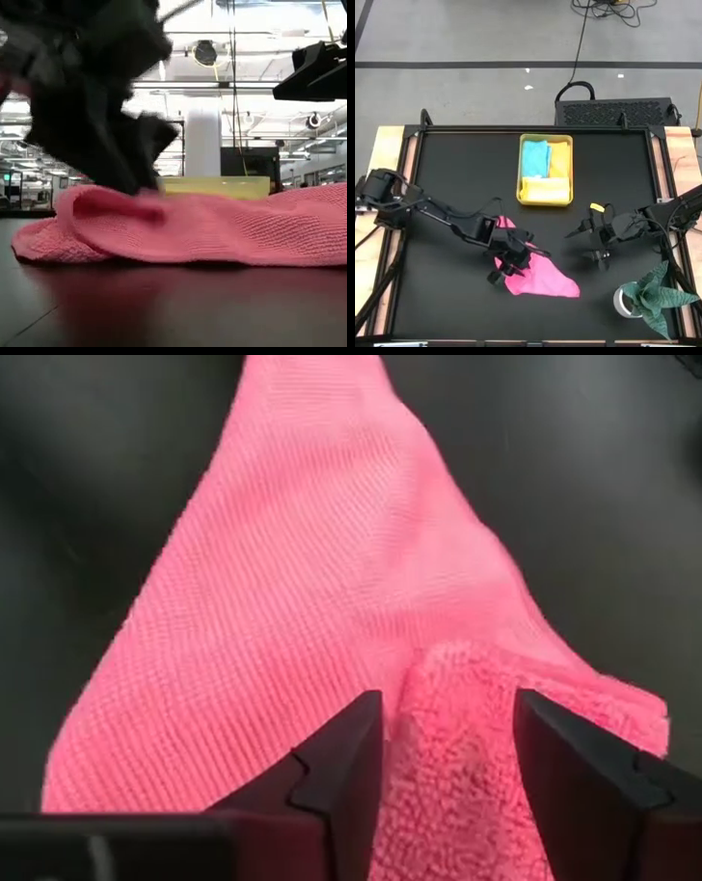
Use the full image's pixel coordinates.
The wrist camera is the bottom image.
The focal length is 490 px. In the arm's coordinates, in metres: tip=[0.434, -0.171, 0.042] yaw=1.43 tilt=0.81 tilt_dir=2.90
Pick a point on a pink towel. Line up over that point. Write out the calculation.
Pink towel: at (451, 733)
Going straight down, the gripper lands at: (446, 725)
Gap right in the picture ≈ 0.002 m
Gap up in the picture ≈ -0.002 m
Picture right, in the arm's axes = (cos(yaw), sin(yaw)) = (cos(1.43), sin(1.43)) = (0.140, 0.990)
Picture up, in the arm's axes = (-sin(yaw), cos(yaw)) = (-0.990, 0.140)
Move = gap right × picture right + gap up × picture up = 0.002 × (0.140, 0.990) + (-0.002) × (-0.990, 0.140) = (0.002, 0.002) m
New position = tip + move = (0.434, -0.171) + (0.002, 0.002) = (0.436, -0.169) m
Length of the move = √(0.002² + 0.002²) = 0.003 m
Already lined up (within 0.02 m)? 0.003 < 0.02, so yes
